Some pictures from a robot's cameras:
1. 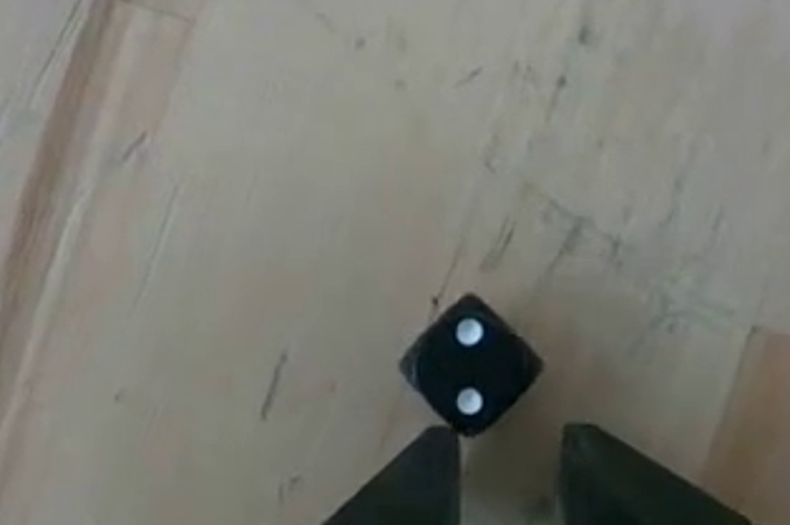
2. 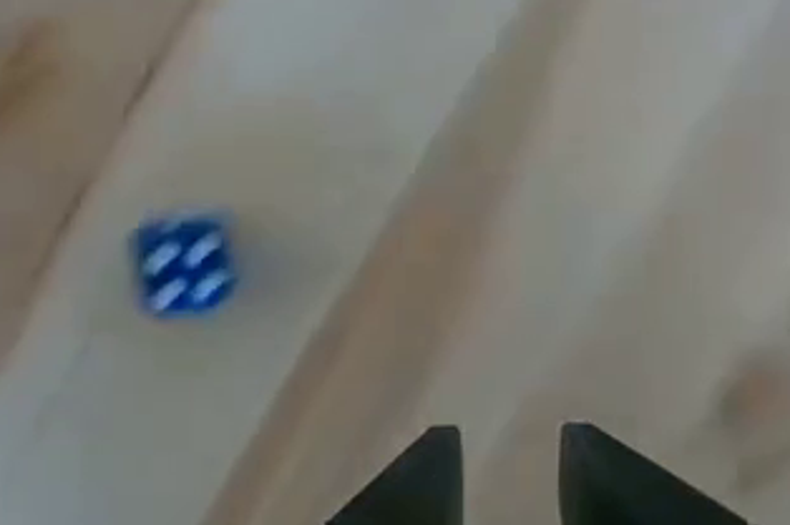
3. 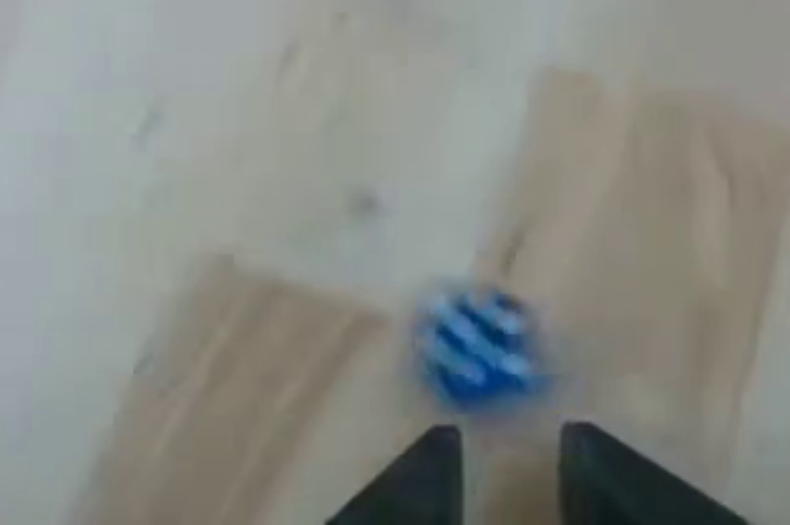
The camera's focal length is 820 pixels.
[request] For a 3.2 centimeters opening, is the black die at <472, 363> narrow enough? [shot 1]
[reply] Yes
